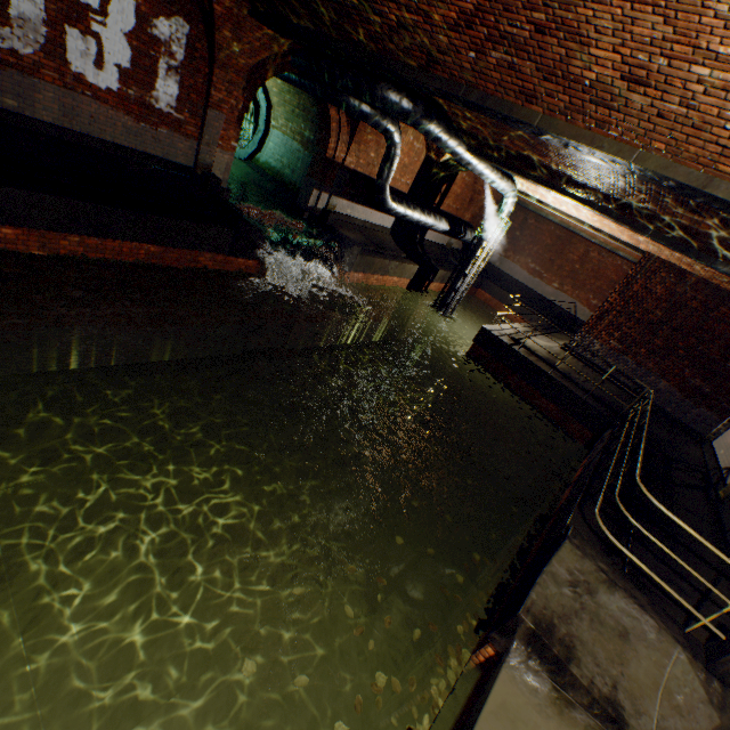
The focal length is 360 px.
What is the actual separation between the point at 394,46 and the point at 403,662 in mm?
10603

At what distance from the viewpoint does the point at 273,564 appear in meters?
8.52

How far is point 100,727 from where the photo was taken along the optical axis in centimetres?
541

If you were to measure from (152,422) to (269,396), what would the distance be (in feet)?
12.5

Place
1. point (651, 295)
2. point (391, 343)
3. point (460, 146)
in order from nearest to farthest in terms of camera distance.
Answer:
point (460, 146)
point (651, 295)
point (391, 343)

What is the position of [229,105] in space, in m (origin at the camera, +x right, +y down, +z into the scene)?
(-3.57, -6.85, 9.63)

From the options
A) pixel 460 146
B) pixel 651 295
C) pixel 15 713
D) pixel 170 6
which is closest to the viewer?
pixel 15 713

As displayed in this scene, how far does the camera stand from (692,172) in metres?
3.78

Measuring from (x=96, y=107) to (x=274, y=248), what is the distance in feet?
15.6

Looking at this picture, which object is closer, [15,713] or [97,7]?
[15,713]

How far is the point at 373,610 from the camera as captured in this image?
26.8 feet

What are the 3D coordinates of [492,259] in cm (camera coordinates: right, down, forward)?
(861, -714, 2470)

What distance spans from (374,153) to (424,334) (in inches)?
306

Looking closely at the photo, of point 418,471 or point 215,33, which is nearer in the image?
point 215,33

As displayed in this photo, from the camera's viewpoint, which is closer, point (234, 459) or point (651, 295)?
point (234, 459)

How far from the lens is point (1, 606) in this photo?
234 inches

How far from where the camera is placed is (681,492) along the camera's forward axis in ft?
26.5

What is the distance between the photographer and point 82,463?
821 cm

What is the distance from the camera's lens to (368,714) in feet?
20.2

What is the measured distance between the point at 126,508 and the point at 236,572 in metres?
2.85

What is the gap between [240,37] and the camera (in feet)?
27.5

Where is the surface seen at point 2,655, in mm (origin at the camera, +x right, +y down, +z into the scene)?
(-5504, 4411, 5547)

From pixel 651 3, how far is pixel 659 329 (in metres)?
12.0
